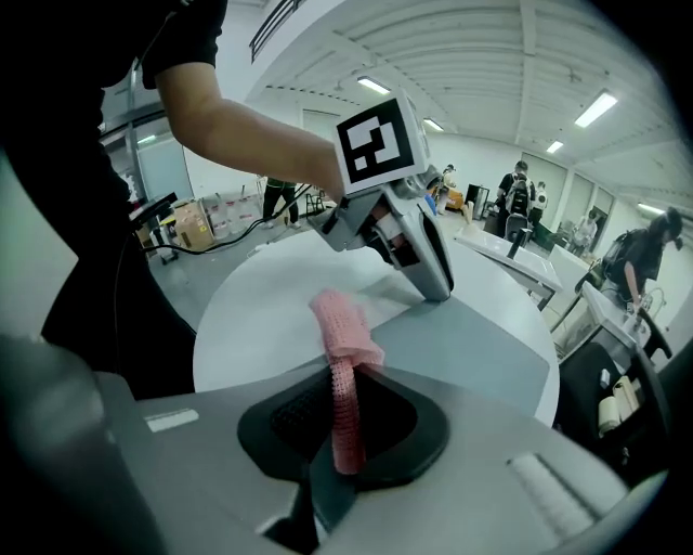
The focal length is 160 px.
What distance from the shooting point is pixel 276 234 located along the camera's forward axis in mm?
2608

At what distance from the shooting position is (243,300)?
0.185 metres

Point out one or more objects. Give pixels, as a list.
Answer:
- cloth (343, 359)

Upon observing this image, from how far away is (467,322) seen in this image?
0.139 m

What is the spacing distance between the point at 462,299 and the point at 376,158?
0.571 ft

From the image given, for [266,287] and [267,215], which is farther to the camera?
[267,215]

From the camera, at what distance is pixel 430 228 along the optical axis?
16.8 cm

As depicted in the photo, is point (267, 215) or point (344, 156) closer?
point (344, 156)

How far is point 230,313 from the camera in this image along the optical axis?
168mm

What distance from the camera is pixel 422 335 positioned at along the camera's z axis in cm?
13.2

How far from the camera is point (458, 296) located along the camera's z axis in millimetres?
172

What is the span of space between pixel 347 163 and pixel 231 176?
11.242 feet

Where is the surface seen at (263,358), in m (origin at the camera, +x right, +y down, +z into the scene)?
(-0.072, 0.069, 0.124)

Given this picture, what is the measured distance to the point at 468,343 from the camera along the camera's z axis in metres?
0.121

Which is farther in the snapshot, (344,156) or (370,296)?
(370,296)

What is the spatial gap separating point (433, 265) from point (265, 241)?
2728 millimetres

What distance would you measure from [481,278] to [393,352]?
0.192 m

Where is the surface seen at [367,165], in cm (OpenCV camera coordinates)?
(1.4, -7.8, 9.9)
